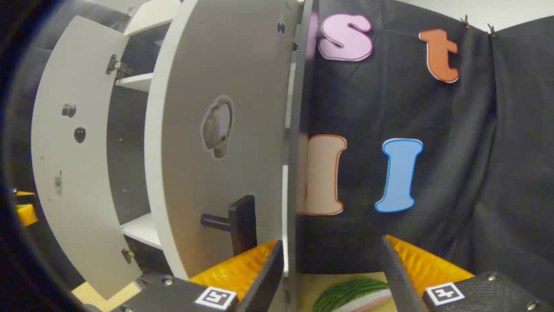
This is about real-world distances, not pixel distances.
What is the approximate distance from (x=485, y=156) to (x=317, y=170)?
73.7cm

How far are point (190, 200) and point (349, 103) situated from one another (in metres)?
0.649

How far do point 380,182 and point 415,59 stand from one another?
21.83 inches

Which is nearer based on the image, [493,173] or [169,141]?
[169,141]

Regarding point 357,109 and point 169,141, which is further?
point 357,109

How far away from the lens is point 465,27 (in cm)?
54.1

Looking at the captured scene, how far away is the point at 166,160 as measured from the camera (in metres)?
0.102

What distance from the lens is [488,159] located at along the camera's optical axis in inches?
22.65

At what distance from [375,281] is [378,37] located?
97.4 centimetres

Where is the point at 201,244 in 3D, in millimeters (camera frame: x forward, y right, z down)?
(129, -55, 66)

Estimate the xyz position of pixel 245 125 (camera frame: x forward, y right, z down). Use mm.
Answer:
(198, -30, -32)

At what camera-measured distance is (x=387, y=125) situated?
65.2 cm

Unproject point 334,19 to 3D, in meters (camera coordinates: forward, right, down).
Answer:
(0.624, 0.178, -0.575)

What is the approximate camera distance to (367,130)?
2.178ft

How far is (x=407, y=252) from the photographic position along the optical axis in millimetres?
96

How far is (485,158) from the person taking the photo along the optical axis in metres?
0.580

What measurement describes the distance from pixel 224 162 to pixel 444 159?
0.825 meters

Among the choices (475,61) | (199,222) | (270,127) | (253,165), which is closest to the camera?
(199,222)

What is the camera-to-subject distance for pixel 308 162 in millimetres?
700

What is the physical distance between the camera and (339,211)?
0.726m

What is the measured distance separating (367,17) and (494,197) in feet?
3.271

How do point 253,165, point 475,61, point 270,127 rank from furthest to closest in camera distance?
point 475,61 → point 270,127 → point 253,165

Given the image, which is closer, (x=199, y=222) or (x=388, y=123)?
(x=199, y=222)
